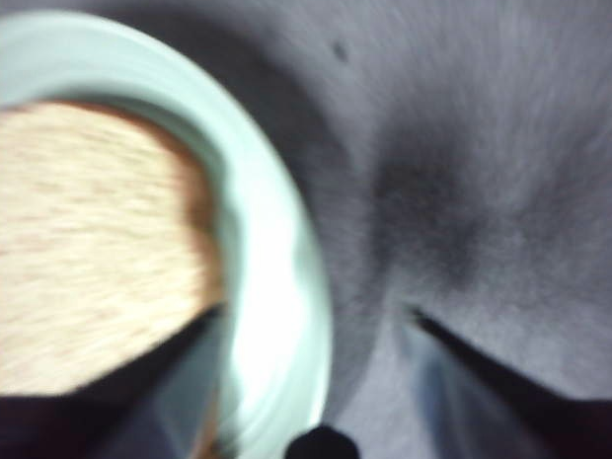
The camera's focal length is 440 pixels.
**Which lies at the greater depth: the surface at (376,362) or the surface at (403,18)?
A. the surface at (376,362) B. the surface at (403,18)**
A. the surface at (376,362)

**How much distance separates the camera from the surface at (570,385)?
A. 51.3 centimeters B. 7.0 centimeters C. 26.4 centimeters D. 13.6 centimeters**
D. 13.6 centimeters

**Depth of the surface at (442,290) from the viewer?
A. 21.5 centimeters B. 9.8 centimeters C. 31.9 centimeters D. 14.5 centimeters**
D. 14.5 centimeters

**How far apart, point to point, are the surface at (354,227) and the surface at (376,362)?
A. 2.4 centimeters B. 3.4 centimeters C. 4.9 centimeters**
C. 4.9 centimeters

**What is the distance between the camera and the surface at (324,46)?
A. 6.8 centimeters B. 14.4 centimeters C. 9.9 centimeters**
B. 14.4 centimeters

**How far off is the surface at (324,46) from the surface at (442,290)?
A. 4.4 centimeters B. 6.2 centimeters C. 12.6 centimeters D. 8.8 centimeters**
D. 8.8 centimeters

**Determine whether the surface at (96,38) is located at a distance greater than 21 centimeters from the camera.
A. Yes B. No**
B. No

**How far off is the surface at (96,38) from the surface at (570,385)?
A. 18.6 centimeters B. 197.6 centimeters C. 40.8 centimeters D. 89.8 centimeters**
A. 18.6 centimeters

